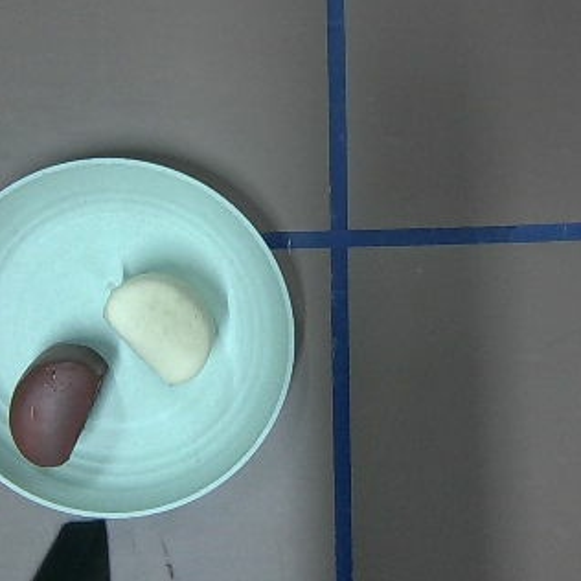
(1) Test: the white bun at (x=160, y=326) width greater than 7 cm?
Solution: No
(2) I need the length of the brown bun at (x=56, y=409). Answer in a sentence.
Solution: The length of the brown bun at (x=56, y=409) is about 6.4 cm.
(3) Would you mind estimating how wide the brown bun at (x=56, y=409) is? Answer in a sentence.
Solution: Edge to edge, the brown bun at (x=56, y=409) spans 4.1 cm.
(4) Along its longest axis, how long is the white bun at (x=160, y=326)? Answer in a sentence.
Solution: The physical length of the white bun at (x=160, y=326) comes to roughly 6.2 cm.
(5) What's the range from the camera to the white bun at (x=160, y=326)? Answer in a sentence.
Solution: The distance from the camera to the white bun at (x=160, y=326) comes out to 44.7 cm.
(6) Estimate the distance that separates the white bun at (x=160, y=326) and the pale green plate at (x=35, y=287). Answer in a sentence.
Solution: The actual distance between the white bun at (x=160, y=326) and the pale green plate at (x=35, y=287) is close to 8.7 cm.
